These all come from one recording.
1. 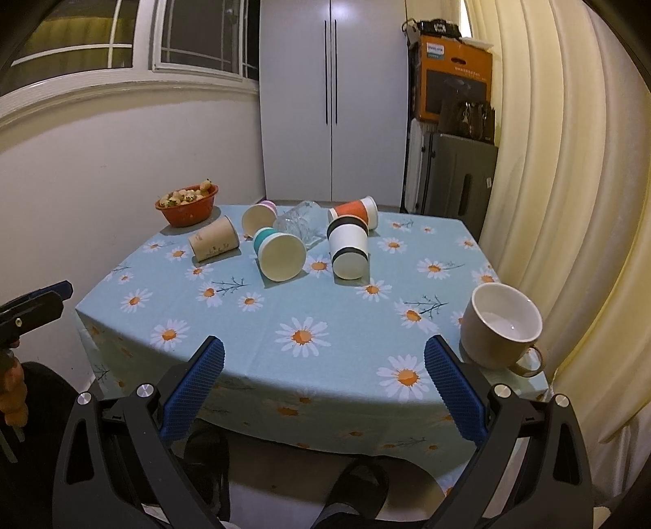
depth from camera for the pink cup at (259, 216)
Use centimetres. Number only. 48.7
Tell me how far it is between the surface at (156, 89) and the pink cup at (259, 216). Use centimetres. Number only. 80.4
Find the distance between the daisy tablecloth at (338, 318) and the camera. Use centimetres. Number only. 32.3
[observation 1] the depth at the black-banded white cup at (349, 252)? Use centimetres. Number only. 36.0
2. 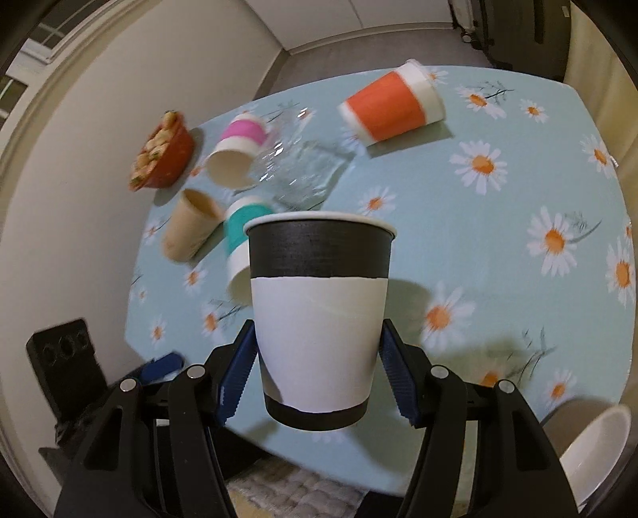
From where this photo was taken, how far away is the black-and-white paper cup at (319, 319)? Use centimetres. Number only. 8.7
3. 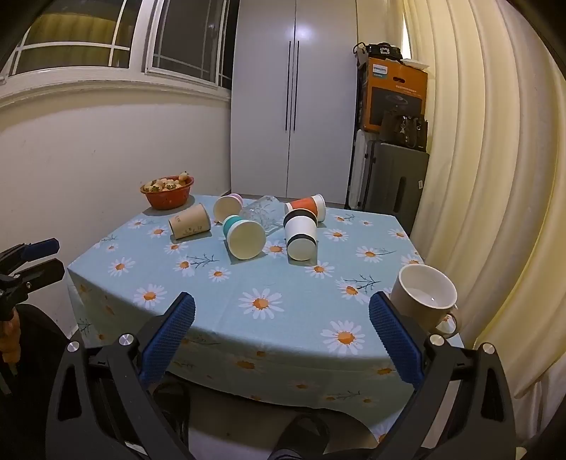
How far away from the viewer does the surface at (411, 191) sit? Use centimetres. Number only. 112.5
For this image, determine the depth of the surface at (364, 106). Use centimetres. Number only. 123.7
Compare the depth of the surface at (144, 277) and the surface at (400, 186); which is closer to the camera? surface at (144, 277)
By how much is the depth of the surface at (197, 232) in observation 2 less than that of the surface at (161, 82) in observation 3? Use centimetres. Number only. 47.3
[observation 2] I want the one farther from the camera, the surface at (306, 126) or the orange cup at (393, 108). surface at (306, 126)
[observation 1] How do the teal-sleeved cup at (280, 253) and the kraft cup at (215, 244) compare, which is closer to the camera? teal-sleeved cup
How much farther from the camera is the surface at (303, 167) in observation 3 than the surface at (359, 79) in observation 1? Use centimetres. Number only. 45.7
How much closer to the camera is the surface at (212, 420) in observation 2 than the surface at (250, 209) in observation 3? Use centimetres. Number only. 42.3
